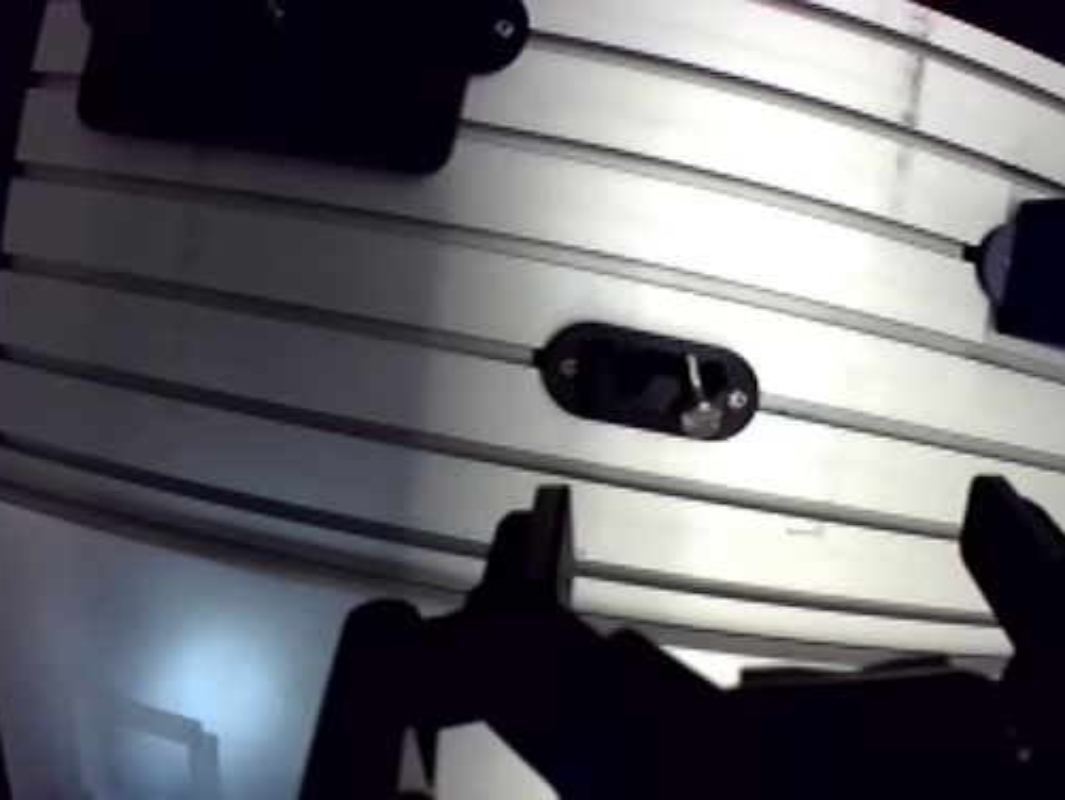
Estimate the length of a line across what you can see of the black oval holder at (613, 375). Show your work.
Real size ≈ 4.4 cm
Opposite edges: (637, 426), (654, 334)
Size in pixels = √((654 - 637)² + (426 - 334)²) = 94 px
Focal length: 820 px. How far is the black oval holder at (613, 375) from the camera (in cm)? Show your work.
Distance from the camera = focal length · real size / size in pixels = 820 · 4.4 / 94 = 38.4 cm
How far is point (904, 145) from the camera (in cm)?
38.4
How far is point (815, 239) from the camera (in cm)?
38.8
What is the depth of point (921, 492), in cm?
41.9
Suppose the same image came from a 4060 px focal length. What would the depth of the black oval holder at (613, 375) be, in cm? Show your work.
Distance from the camera = focal length · real size / size in pixels = 4060 · 4.4 / 94 = 190.0 cm
